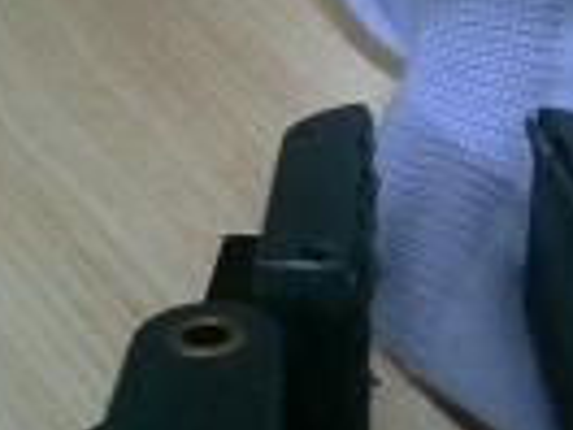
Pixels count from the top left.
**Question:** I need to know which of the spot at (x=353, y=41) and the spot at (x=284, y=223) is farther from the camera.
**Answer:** The spot at (x=353, y=41)

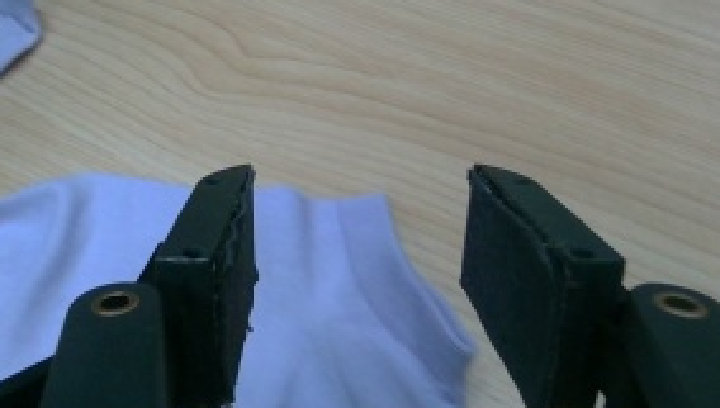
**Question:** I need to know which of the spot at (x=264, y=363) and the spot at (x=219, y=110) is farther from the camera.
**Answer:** The spot at (x=219, y=110)

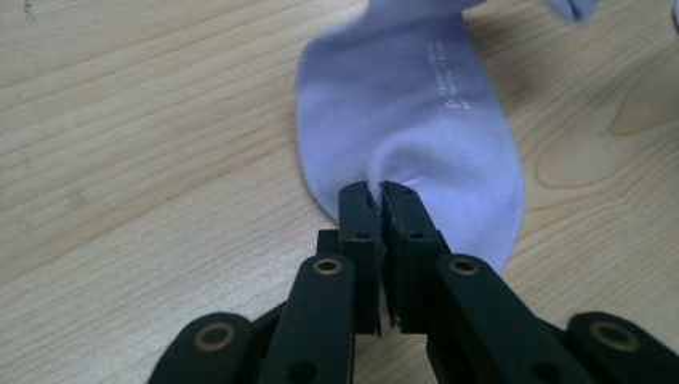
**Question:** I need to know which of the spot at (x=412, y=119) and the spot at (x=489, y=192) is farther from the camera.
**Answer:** The spot at (x=412, y=119)

